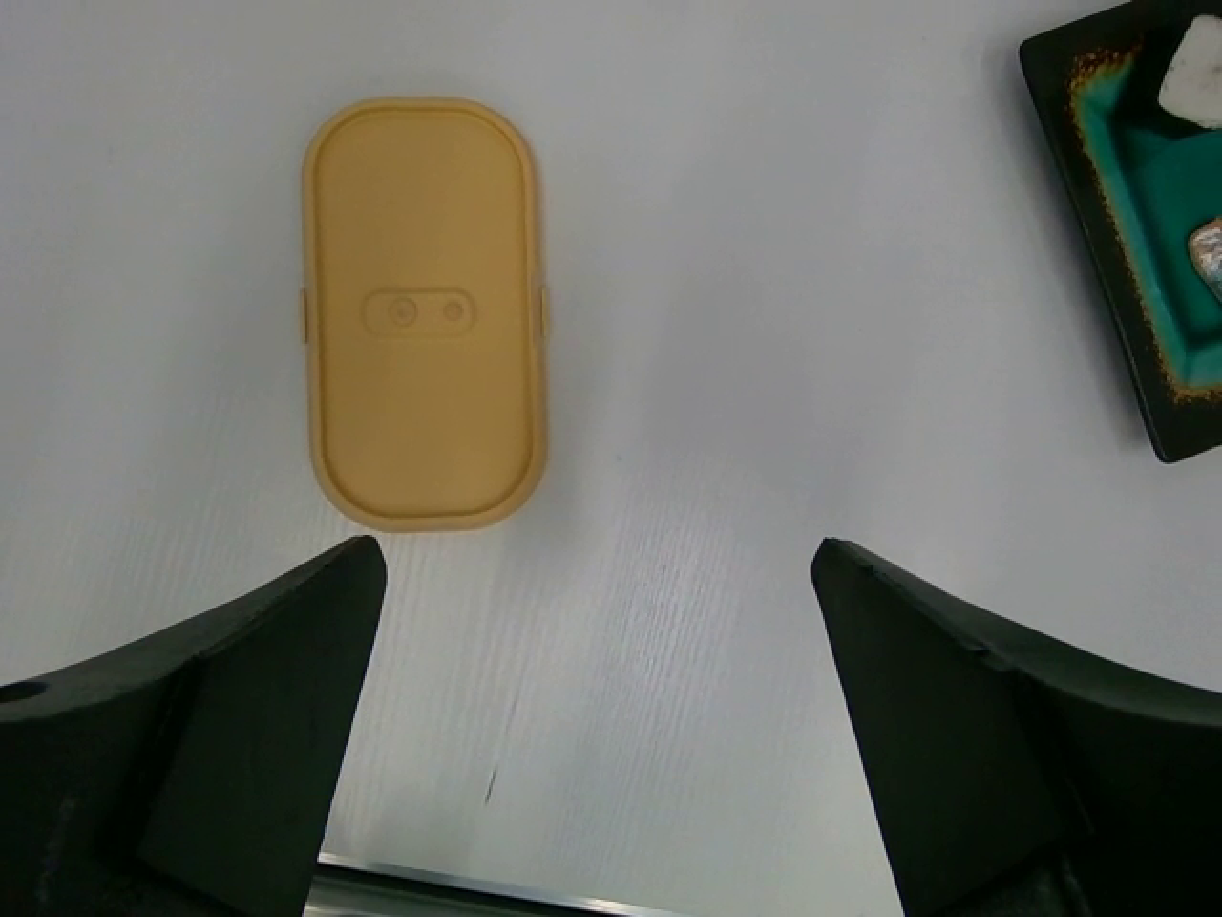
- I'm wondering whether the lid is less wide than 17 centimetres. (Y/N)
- Y
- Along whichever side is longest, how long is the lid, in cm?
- 18.5 centimetres
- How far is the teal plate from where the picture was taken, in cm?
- 34.9 centimetres
